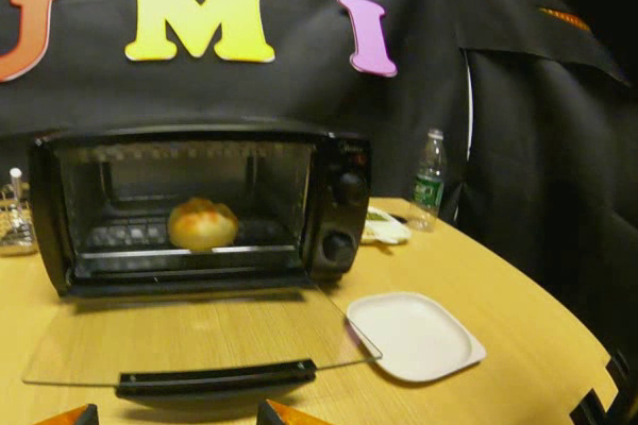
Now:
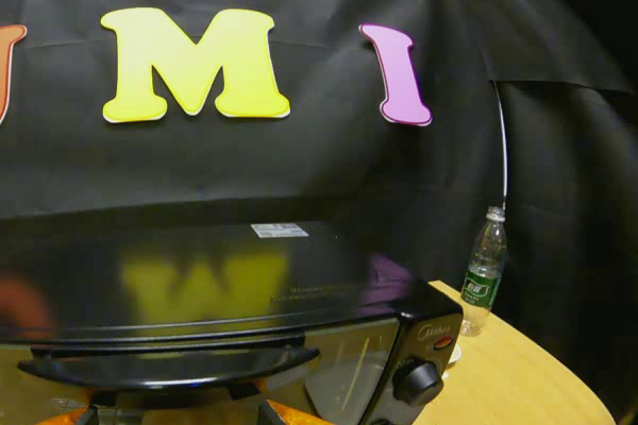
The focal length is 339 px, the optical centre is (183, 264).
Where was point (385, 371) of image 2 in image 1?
[316, 173]
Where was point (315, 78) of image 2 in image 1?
[297, 34]
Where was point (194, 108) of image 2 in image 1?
[197, 52]
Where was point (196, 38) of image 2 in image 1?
[201, 1]
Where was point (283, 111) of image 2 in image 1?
[269, 57]
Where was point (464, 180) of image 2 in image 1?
[427, 124]
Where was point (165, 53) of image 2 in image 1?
[176, 11]
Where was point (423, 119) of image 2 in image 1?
[389, 71]
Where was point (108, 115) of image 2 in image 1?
[130, 54]
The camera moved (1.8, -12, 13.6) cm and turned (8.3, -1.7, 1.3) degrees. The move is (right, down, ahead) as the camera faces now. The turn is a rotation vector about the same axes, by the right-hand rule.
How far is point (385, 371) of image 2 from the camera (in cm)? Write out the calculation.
In image 1: (316, 173)
Lens distortion: too large to triangulate
Depth ~ 15.1 cm
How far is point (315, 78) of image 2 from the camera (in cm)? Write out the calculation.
In image 1: (297, 34)
Lens distortion: too large to triangulate
Depth ~ 48.9 cm
